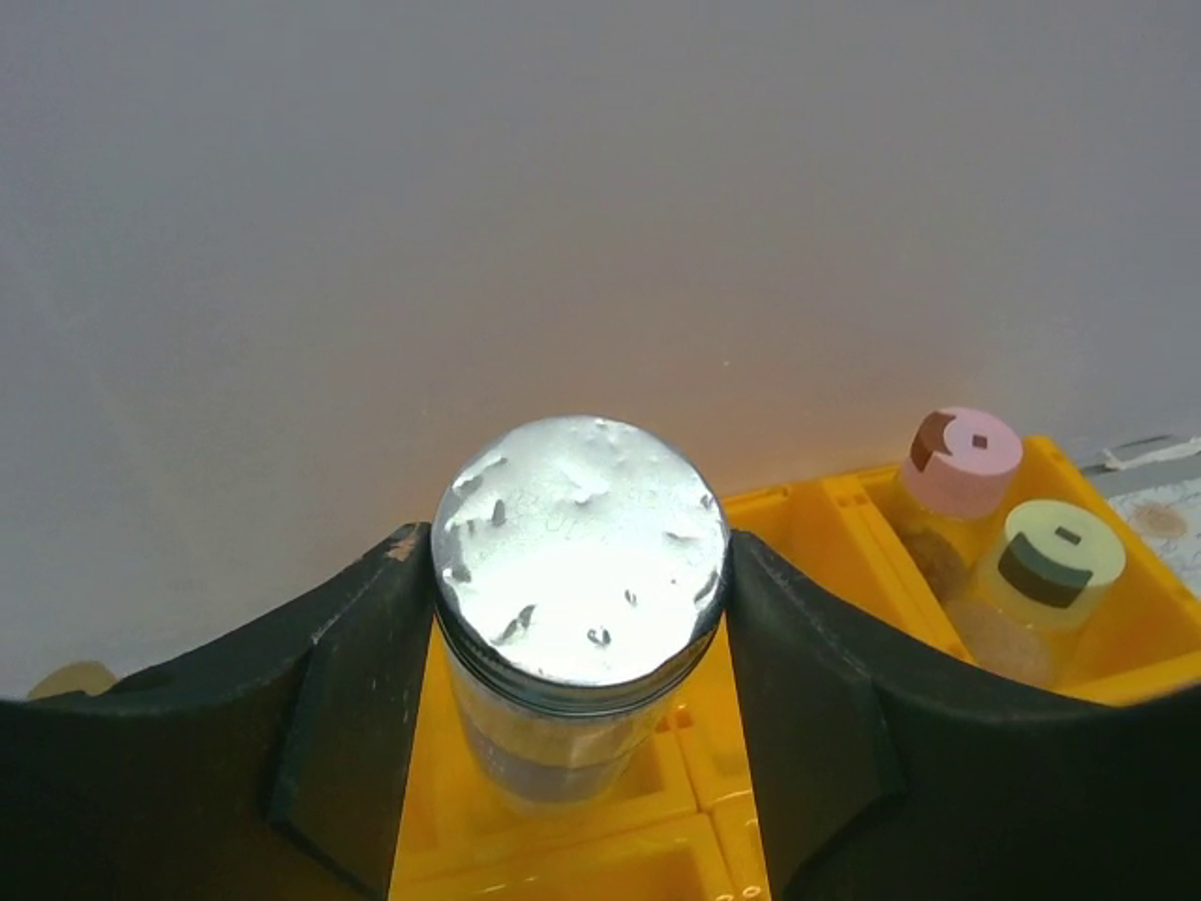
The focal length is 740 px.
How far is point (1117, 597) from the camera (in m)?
0.346
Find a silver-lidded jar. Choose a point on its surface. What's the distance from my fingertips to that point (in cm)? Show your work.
Where the fingertips would meet: at (578, 546), depth ≈ 14.9 cm
Silver-lidded jar: at (582, 539), depth ≈ 13.4 cm
Ahead = object depth - fingertip depth = 13.4 - 14.9 = -1.5 cm
Right of the fingertips ≈ 0.1 cm
Down from the fingertips ≈ -0.3 cm
Distance = √(ahead² + right² + down²) = √((-1.5)² + 0.1² + (-0.3)²) = 1.5 cm
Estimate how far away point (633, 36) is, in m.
0.253
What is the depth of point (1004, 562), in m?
0.312
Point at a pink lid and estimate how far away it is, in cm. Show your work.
Pixel: (961, 464)
Edge pixels: (937, 513), (984, 413)
Apparent size = √((984 - 937)² + (513 - 413)²) = 110 px
Physical size ≈ 5.5 cm
Distance from the camera = focal length × physical size / apparent size = 740 × 5.5 / 110 = 37.0 cm
